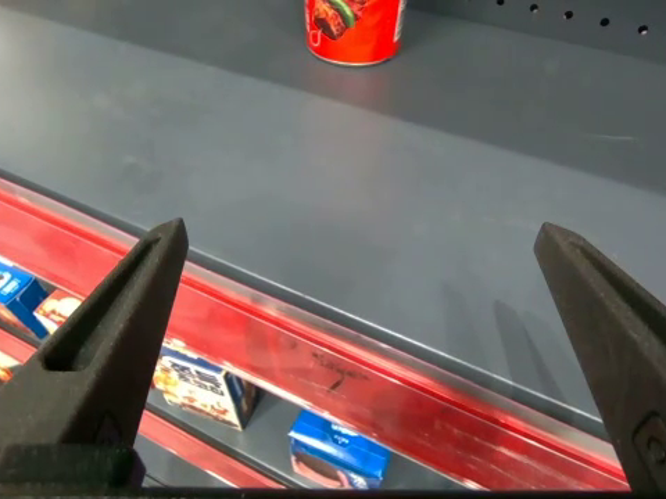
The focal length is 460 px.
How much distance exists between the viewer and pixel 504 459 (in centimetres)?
16.3

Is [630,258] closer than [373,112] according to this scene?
Yes

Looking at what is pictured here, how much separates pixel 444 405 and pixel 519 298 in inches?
2.21

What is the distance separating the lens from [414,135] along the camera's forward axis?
252mm

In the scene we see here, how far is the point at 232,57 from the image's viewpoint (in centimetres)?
29.1

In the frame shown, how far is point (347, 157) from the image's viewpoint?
23.8 cm

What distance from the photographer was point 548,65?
0.310m

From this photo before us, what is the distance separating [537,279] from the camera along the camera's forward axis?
192 mm

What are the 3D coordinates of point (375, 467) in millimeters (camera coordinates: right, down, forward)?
(37, 191, 395)

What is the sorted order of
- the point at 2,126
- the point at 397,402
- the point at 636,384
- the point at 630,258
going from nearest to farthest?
the point at 636,384 → the point at 397,402 → the point at 630,258 → the point at 2,126

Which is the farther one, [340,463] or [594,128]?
[340,463]

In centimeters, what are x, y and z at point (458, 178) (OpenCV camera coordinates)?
(6.4, -3.6, 23.1)

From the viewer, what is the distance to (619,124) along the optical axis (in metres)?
0.267

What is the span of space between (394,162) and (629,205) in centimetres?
11.7

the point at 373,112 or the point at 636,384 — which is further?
the point at 373,112

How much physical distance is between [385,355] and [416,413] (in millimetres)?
25

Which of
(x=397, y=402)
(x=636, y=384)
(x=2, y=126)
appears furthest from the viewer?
(x=2, y=126)

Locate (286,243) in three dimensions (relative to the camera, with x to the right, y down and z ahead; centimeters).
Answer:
(-2.0, -0.3, 19.8)

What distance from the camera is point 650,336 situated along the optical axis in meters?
0.085

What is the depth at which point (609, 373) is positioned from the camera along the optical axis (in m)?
0.091

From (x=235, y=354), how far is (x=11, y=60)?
24.5 cm

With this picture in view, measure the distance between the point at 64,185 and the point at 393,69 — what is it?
20.5 cm

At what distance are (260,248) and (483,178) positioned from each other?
0.120 meters
